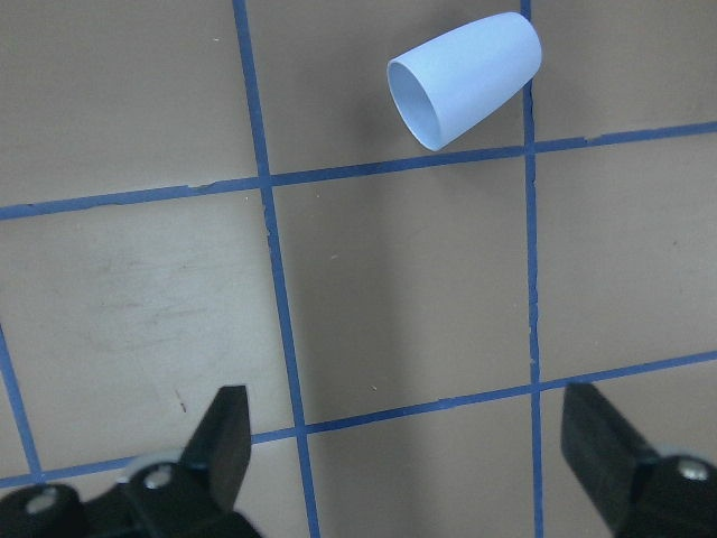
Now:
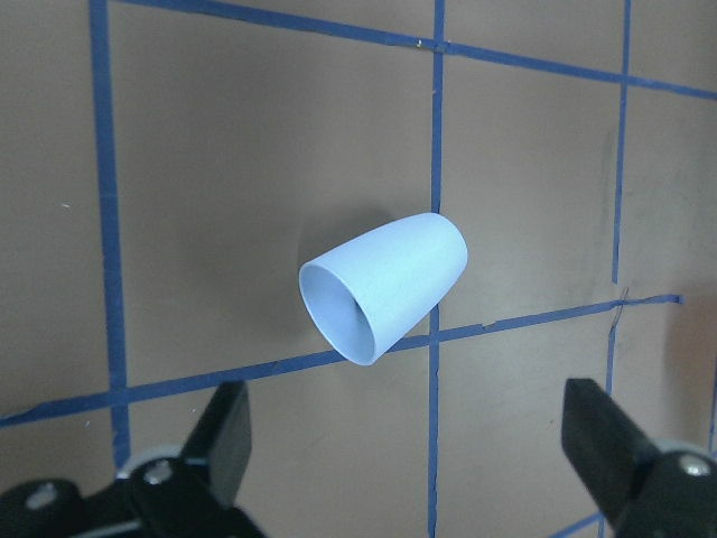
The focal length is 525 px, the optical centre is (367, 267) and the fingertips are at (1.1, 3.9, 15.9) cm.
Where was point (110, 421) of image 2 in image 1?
[261, 198]
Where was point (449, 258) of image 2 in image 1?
[521, 55]
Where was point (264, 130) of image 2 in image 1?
out of view
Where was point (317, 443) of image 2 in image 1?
[417, 233]
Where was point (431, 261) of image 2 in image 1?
[500, 55]
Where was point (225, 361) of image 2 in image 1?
[339, 159]
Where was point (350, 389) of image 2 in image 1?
[446, 191]
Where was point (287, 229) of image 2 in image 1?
[379, 42]
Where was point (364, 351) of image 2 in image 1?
[433, 135]
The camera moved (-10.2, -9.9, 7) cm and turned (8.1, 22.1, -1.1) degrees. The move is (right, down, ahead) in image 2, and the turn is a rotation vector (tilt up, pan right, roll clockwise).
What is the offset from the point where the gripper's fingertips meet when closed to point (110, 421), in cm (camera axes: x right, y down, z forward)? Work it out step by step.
Same point in image 1: (261, 198)
Lens distortion: small
Corrected for the turn = (261, 198) rotated by (-8.1, -22.1, 1.1) degrees = (22, 264)
Shift in y = 264 - 421 = -157 px
Pixels from centre = 264 - 267 = -3 px
Depth = (focal length × move down - pixels from centre × move ahead) / shift = (525 × (-9.9) - (-3) × 7) / (-157) = (-5197.5 - (-21)) / (-157) = -5176.5 / (-157) = 33.0 cm
Right of the camera = (x - centre x) × depth / focal length = (110 - 367) × 33.0 / 525 = -16.2 cm
Down from the camera = (y - centre y) × depth / focal length = (421 - 267) × 33.0 / 525 = 9.7 cm
From the fingertips = (right, down, depth) - fingertips = (-16.2, 9.7, 33.0) - (1.1, 3.9, 15.9) = (-17.3, 5.8, 17.1) cm
If I closed now, would that point be between the fingertips? no
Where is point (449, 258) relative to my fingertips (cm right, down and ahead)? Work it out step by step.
Same point in image 1: (521, 55)
Lens distortion: small
Corrected for the turn = (521, 55) rotated by (-8.1, -22.1, 1.1) degrees = (315, 145)
Shift in x = 315 - 449 = -134 px
Pixels from centre = 315 - 367 = -52 px
Depth = (focal length × move right - pixels from centre × move ahead) / shift = (525 × (-10.2) - (-52) × 7) / (-134) = (-5355 - (-364)) / (-134) = -4991 / (-134) = 37.2 cm
Right of the camera = (x - centre x) × depth / focal length = (449 - 367) × 37.2 / 525 = 5.8 cm
Down from the camera = (y - centre y) × depth / focal length = (258 - 267) × 37.2 / 525 = -0.6 cm
From the fingertips = (right, down, depth) - fingertips = (5.8, -0.6, 37.2) - (1.1, 3.9, 15.9) = (4.7, -4.5, 21.3) cm
If I closed now, would that point be between the fingertips? no
